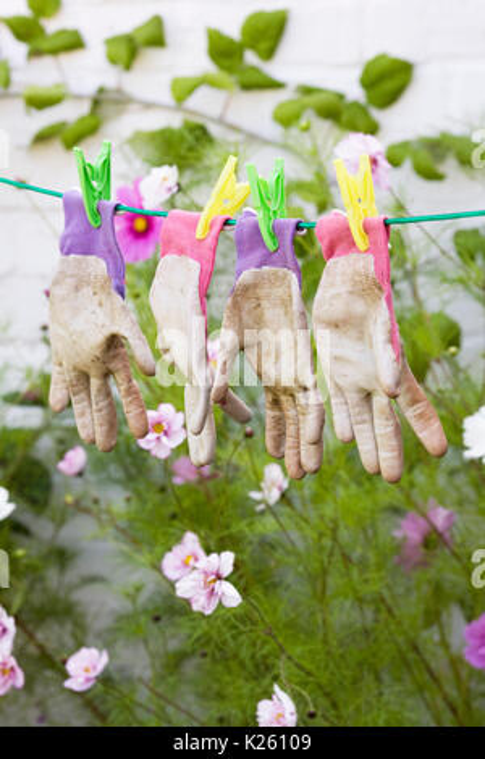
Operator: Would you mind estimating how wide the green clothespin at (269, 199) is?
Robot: 3 centimeters
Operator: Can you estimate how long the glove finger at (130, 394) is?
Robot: 9 centimeters
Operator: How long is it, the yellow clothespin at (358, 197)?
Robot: 8 centimeters
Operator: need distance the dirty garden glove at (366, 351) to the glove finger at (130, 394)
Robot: 22 centimeters
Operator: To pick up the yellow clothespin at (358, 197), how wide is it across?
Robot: 3 centimeters
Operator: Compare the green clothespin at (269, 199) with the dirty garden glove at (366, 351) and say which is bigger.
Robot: the dirty garden glove
